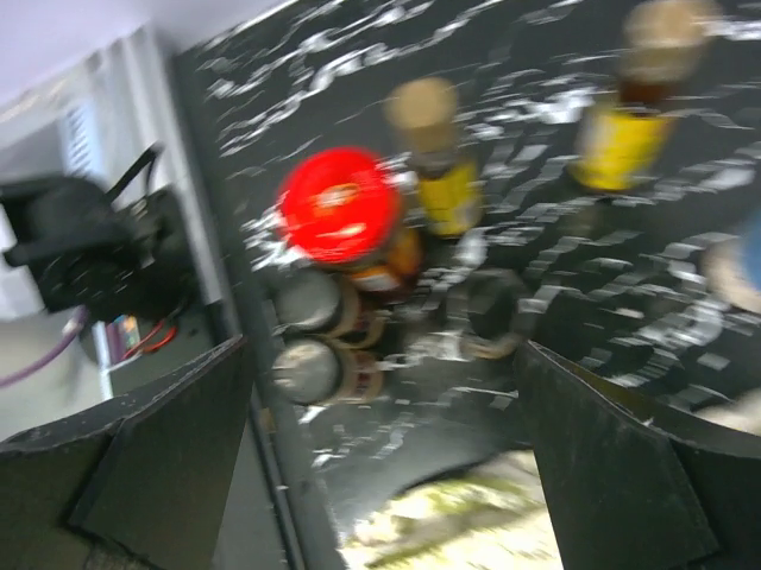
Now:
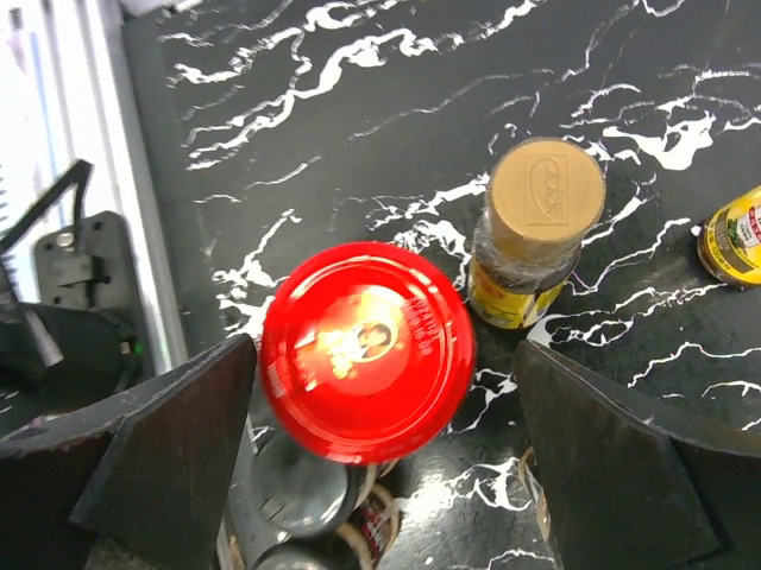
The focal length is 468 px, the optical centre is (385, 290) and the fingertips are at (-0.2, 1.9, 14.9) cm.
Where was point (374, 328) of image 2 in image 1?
[346, 188]
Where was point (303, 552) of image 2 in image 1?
[311, 340]
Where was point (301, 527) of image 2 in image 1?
[309, 324]
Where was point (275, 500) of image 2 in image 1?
[293, 311]
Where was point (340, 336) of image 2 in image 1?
[327, 195]
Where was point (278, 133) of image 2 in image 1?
[288, 123]
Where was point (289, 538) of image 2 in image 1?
[302, 331]
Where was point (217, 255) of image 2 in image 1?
[249, 210]
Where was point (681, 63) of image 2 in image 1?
[570, 51]
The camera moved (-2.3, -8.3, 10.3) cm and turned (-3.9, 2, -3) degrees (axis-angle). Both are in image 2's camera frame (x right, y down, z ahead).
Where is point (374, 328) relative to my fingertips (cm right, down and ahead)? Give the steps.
In image 1: (346, 188)
Lens distortion: small
Corrected for the turn = (346, 188) rotated by (3.9, -2, 3) degrees = (335, 151)
Disparity in y = 151 - 328 = -177 px
Pixels from centre = 151 - 290 = -139 px
Depth = (focal length * move down - pixels from centre * move ahead) / disparity = (468 * (-8.3) - (-139) * 10.3) / (-177) = (-3884.4 - (-1431.7)) / (-177) = -2452.7 / (-177) = 13.9 cm
Right of the camera = (x - centre x) * depth / focal length = (374 - 385) * 13.9 / 468 = -0.3 cm
Down from the camera = (y - centre y) * depth / focal length = (328 - 290) * 13.9 / 468 = 1.1 cm
Offset = (right, down, depth) - fingertips = (-0.3, 1.1, 13.9) - (-0.2, 1.9, 14.9) = (-0.1, -0.8, -1.0) cm
Would the fingertips close on that exact spot? maybe
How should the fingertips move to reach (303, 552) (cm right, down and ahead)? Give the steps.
In image 1: (311, 340)
Lens distortion: small
Corrected for the turn = (311, 340) rotated by (3.9, -2, 3) degrees = (293, 304)
Disparity in y = 304 - 552 = -248 px
Pixels from centre = 304 - 290 = 14 px
Depth = (focal length * move down - pixels from centre * move ahead) / disparity = (468 * (-8.3) - 14 * 10.3) / (-248) = (-3884.4 - 144.2) / (-248) = -4028.6 / (-248) = 16.2 cm
Right of the camera = (x - centre x) * depth / focal length = (303 - 385) * 16.2 / 468 = -2.8 cm
Down from the camera = (y - centre y) * depth / focal length = (552 - 290) * 16.2 / 468 = 9.1 cm
Offset = (right, down, depth) - fingertips = (-2.8, 9.1, 16.2) - (-0.2, 1.9, 14.9) = (-2.6, 7.2, 1.3) cm
Would the fingertips close on that exact spot? no
